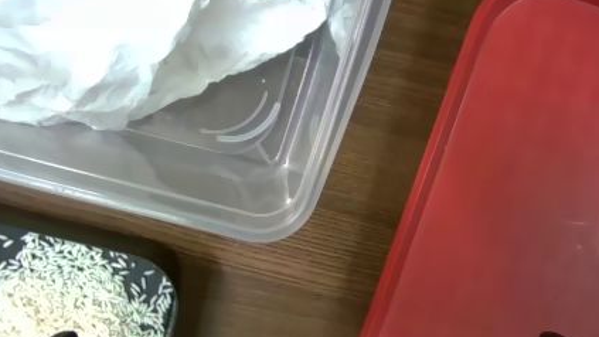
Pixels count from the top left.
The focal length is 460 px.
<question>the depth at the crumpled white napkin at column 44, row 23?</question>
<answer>Estimated at 19.8 centimeters.</answer>
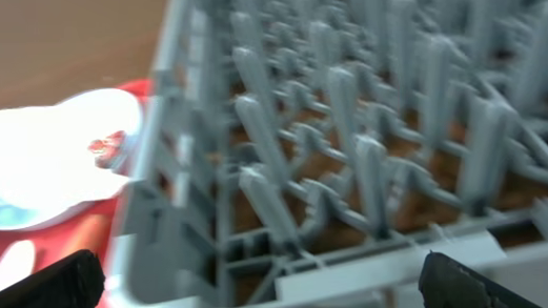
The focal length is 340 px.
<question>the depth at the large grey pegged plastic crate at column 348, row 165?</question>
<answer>Estimated at 24.0 centimeters.</answer>
